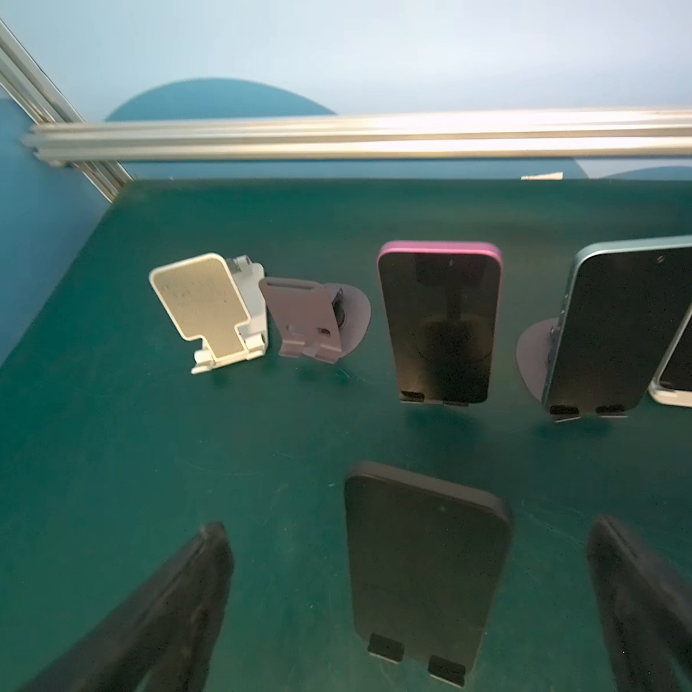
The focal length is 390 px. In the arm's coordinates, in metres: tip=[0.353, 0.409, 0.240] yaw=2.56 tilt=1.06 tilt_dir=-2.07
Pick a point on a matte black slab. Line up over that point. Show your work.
Matte black slab: at (427, 575)
Spot straight below the gripper: (429, 562)
Error right in the image ≈ -0.002 m
Error up in the image ≈ -0.004 m
Image right, in the arm's axes = (cos(yaw), sin(yaw)) = (cos(2.56), sin(2.56)) = (-0.836, 0.549)
Image up, in the arm's axes = (-sin(yaw), cos(yaw)) = (-0.549, -0.836)
Move = error right × image right + error up × image up = -0.002 × (-0.836, 0.549) + (-0.004) × (-0.549, -0.836) = (0.004, 0.002) m
Target = tip + move = (0.353, 0.409) + (0.004, 0.002) = (0.357, 0.411) m
Distance to move = √(0.004² + 0.002²) = 0.004 m
Lined up already (within 0.02 m)? 0.004 < 0.02, so yes
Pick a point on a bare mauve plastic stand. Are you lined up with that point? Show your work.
Bare mauve plastic stand: at (304, 323)
Spot straight below the gripper: (429, 562)
Error right in the image ≈ -0.106 m
Error up in the image ≈ 0.174 m
Image right, in the arm's axes = (cos(yaw), sin(yaw)) = (cos(2.56), sin(2.56)) = (-0.836, 0.549)
Image up, in the arm's axes = (-sin(yaw), cos(yaw)) = (-0.549, -0.836)
Move = error right × image right + error up × image up = -0.106 × (-0.836, 0.549) + 0.174 × (-0.549, -0.836) = (-0.007, -0.204) m
Target = tip + move = (0.353, 0.409) + (-0.007, -0.204) = (0.346, 0.205) m
Distance to move = √((-0.007)² + (-0.204)²) = 0.204 m
Lined up (within 0.02 m)? 0.204 ≥ 0.02, so no
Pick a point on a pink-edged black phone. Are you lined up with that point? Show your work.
Pink-edged black phone: at (438, 323)
Spot straight below the gripper: (429, 562)
Error right in the image ≈ 0.011 m
Error up in the image ≈ 0.124 m
Image right, in the arm's axes = (cos(yaw), sin(yaw)) = (cos(2.56), sin(2.56)) = (-0.836, 0.549)
Image up, in the arm's axes = (-sin(yaw), cos(yaw)) = (-0.549, -0.836)
Move = error right × image right + error up × image up = 0.011 × (-0.836, 0.549) + 0.124 × (-0.549, -0.836) = (-0.077, -0.098) m
Target = tip + move = (0.353, 0.409) + (-0.077, -0.098) = (0.276, 0.311) m
Distance to move = √((-0.077)² + (-0.098)²) = 0.125 m
Lined up (within 0.02 m)? 0.125 ≥ 0.02, so no
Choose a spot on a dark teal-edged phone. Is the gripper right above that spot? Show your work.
Dark teal-edged phone: at (619, 326)
Spot straight below the gripper: (429, 562)
Error right in the image ≈ 0.119 m
Error up in the image ≈ 0.115 m
Image right, in the arm's axes = (cos(yaw), sin(yaw)) = (cos(2.56), sin(2.56)) = (-0.836, 0.549)
Image up, in the arm's axes = (-sin(yaw), cos(yaw)) = (-0.549, -0.836)
Move = error right × image right + error up × image up = 0.119 × (-0.836, 0.549) + 0.115 × (-0.549, -0.836) = (-0.163, -0.031) m
Target = tip + move = (0.353, 0.409) + (-0.163, -0.031) = (0.190, 0.378) m
Distance to move = √((-0.163)² + (-0.031)²) = 0.166 m
Lined up (within 0.02 m)? 0.166 ≥ 0.02, so no
